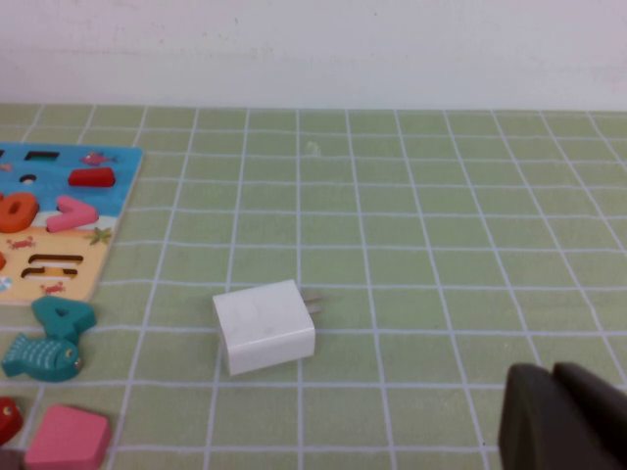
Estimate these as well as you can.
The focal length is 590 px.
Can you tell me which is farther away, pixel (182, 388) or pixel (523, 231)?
pixel (523, 231)

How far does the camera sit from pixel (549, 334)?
15.0 in

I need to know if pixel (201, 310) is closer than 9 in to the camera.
no

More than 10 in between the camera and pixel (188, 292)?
yes

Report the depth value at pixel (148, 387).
13.3 in

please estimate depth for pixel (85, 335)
14.2 in

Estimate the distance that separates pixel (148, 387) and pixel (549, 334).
9.9 in

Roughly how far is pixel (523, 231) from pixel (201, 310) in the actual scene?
9.9 in

